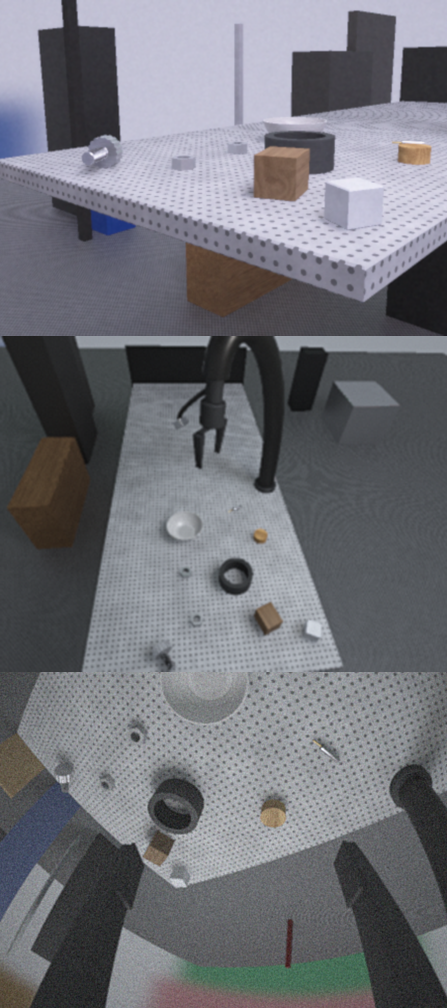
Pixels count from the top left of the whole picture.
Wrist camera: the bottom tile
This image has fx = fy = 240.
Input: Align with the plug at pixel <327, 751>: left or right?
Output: right
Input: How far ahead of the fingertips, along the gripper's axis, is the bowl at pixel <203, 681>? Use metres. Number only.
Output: 0.289
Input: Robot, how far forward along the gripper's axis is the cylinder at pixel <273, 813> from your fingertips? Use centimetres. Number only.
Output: 25.5
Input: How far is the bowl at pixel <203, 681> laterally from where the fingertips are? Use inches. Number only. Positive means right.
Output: -1.9
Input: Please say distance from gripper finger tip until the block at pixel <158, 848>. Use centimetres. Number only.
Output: 44.5
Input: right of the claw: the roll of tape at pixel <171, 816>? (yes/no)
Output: No.
